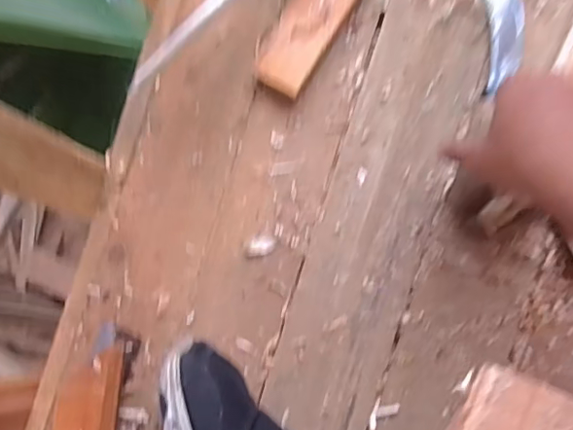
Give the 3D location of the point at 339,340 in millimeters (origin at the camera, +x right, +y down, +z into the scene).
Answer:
(43, 102, 432)

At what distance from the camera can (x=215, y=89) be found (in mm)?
481

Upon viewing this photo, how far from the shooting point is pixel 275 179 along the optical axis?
1.516 feet

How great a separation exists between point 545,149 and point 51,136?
33.3 centimetres

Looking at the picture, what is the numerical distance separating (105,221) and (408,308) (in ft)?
0.881

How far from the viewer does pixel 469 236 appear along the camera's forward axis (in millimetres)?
418

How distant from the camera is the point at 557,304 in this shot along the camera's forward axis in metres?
0.399

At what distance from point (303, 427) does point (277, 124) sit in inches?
9.95

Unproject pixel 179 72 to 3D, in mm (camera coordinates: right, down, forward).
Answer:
(-90, -120, 487)

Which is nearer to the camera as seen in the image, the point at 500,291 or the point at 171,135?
the point at 500,291

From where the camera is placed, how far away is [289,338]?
441mm

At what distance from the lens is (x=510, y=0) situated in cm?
44.2

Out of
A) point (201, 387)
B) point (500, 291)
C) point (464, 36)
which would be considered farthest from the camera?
point (464, 36)

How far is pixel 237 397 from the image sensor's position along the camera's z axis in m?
0.373

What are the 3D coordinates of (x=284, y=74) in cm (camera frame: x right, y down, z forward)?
(0.0, -11.2, 45.5)

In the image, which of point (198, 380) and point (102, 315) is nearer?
point (198, 380)

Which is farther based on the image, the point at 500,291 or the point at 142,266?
the point at 142,266

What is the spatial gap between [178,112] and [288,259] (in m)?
0.158

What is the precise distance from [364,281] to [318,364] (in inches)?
3.04

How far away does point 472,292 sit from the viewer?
1.352 ft

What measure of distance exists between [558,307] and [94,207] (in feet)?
1.277

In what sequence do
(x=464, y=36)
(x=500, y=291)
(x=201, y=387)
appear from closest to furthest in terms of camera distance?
(x=201, y=387), (x=500, y=291), (x=464, y=36)

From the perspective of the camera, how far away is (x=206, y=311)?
46.0 centimetres
